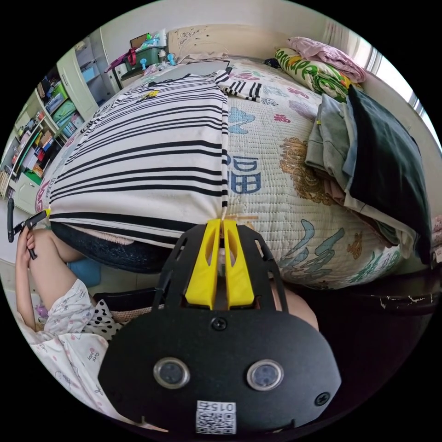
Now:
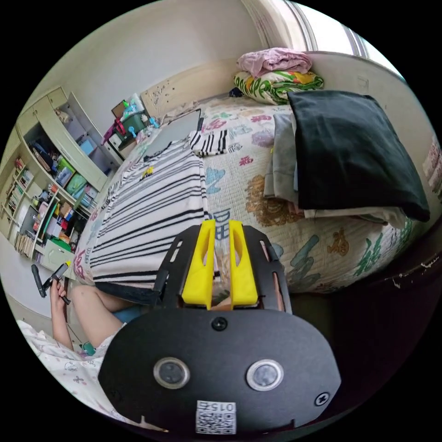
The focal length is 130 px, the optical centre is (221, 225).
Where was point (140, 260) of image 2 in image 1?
[108, 196]
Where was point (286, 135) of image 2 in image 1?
[332, 117]
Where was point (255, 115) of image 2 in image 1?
[291, 88]
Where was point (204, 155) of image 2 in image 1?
[231, 94]
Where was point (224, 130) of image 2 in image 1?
[258, 83]
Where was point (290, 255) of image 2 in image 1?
[318, 241]
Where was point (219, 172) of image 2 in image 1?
[248, 116]
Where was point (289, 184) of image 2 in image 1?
[339, 163]
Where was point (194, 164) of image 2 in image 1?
[216, 97]
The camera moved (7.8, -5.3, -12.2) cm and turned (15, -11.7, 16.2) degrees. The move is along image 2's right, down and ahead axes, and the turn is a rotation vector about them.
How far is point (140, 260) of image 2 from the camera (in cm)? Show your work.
In image 1: (108, 196)
Lens distortion: too large to triangulate
Depth ≈ 38.7 cm
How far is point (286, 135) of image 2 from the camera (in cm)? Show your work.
In image 1: (332, 117)
Lens distortion: too large to triangulate
Depth ≈ 39.6 cm
